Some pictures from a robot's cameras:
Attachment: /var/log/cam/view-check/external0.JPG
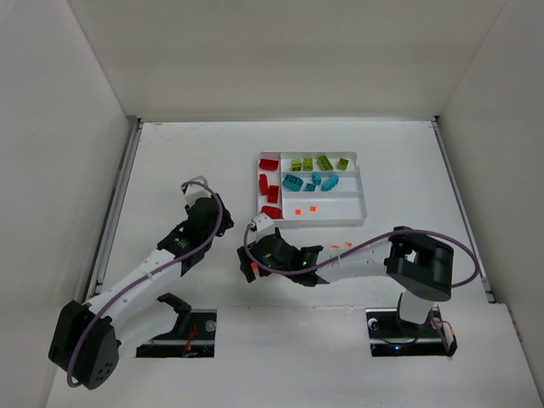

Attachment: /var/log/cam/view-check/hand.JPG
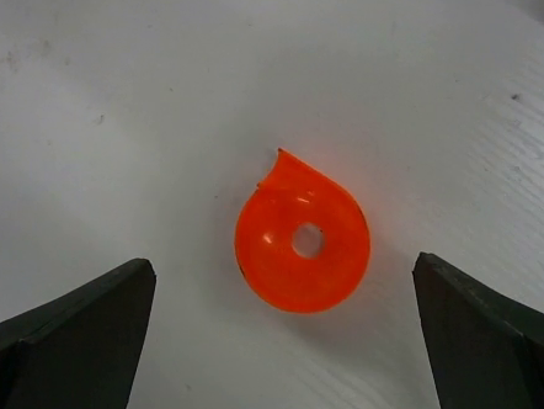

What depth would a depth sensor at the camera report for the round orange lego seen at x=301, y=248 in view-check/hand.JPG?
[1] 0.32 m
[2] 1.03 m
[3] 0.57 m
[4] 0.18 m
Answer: 4
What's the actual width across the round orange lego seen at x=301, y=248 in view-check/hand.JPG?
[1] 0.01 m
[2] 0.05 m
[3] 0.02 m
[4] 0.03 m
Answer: 2
